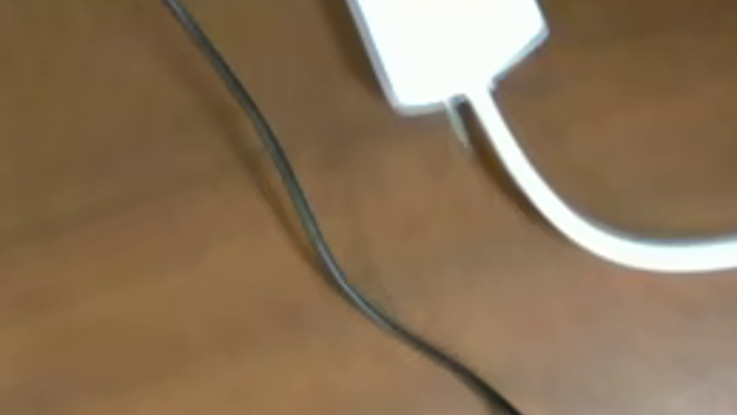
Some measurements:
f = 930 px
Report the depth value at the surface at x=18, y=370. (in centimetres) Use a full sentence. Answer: The distance between the lens and the surface at x=18, y=370 is 35.9 centimetres.
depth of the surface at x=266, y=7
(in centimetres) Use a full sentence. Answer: From where the picture was taken, the surface at x=266, y=7 is about 38.9 centimetres away.
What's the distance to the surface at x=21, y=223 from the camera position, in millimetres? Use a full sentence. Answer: Seen from the camera, the surface at x=21, y=223 lies at a depth of 366 millimetres.
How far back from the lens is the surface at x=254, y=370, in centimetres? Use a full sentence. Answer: From the viewpoint of this photo, the surface at x=254, y=370 is 37.0 centimetres away.
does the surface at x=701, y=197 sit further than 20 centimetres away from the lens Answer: Yep.
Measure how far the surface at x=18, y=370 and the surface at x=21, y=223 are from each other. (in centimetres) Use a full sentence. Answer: The direct distance between the surface at x=18, y=370 and the surface at x=21, y=223 works out to 6.1 centimetres.
